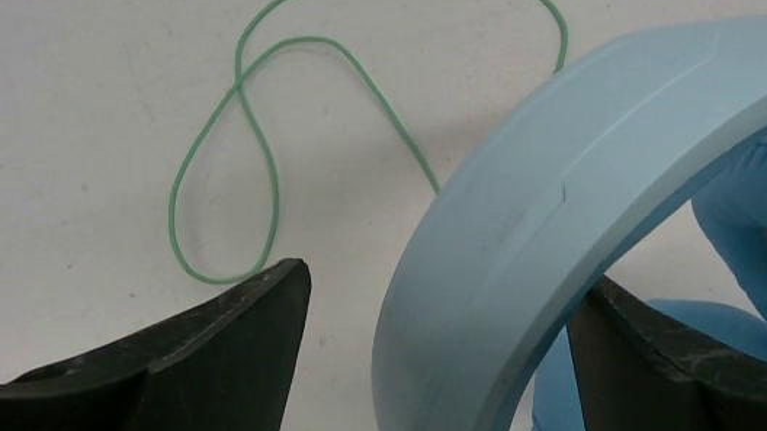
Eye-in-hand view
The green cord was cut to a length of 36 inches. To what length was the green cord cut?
The green cord was cut to 36 inches.
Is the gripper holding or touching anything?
It doesn't appear to be gripping anything, though one finger is partly hidden behind the curved band, so contact there can't be ruled out.
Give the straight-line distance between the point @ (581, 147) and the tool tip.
approx. 6.0 cm
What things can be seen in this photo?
A pale blue curved band, a thin green cord, some darker blue rounded shapes and two black gripper fingers are in view over a pale surface.
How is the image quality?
Slightly soft, with dim, even lighting
